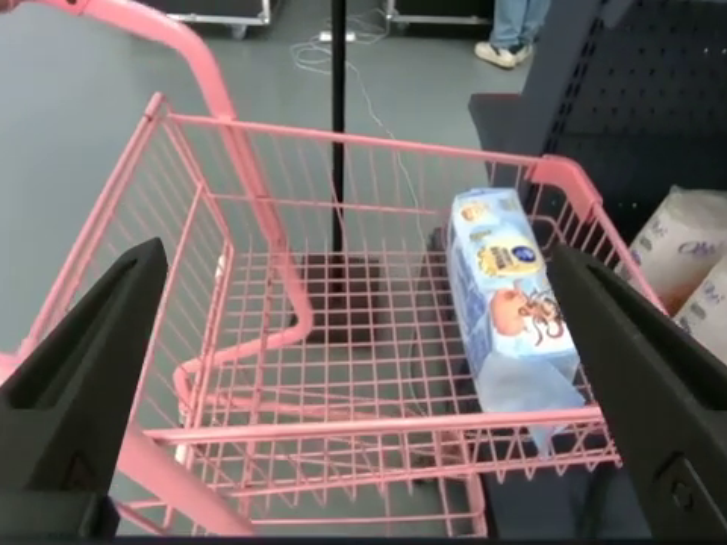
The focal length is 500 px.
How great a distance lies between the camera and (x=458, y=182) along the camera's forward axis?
165.1 centimetres

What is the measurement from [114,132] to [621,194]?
1.61 meters

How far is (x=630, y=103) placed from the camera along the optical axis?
2.125ft

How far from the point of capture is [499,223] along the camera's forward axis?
1.629 ft

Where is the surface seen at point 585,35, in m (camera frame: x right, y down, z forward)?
(0.246, -0.265, 0.587)

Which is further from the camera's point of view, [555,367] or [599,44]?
[599,44]

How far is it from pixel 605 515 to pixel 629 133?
0.64 meters

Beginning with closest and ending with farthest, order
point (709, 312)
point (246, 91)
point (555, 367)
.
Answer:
point (555, 367), point (709, 312), point (246, 91)

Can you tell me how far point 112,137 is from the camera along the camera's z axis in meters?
1.68

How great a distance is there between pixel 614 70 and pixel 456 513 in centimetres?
71.4

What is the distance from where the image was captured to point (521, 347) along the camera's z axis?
404 millimetres

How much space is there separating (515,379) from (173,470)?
26.7 centimetres

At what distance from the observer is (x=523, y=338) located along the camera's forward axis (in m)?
0.41

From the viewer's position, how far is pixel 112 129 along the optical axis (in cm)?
171.1

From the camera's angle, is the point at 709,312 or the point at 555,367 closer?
the point at 555,367

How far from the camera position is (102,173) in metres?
1.54

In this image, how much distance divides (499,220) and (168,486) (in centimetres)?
36.9

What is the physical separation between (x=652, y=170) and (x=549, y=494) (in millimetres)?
568

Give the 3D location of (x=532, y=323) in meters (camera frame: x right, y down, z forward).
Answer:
(0.133, 0.041, 0.412)

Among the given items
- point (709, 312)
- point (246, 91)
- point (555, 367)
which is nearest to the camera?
point (555, 367)

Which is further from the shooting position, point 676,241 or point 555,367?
point 676,241

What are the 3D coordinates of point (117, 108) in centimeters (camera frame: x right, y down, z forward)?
(-91.2, -60.8, 180.2)

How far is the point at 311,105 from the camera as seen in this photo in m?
1.93
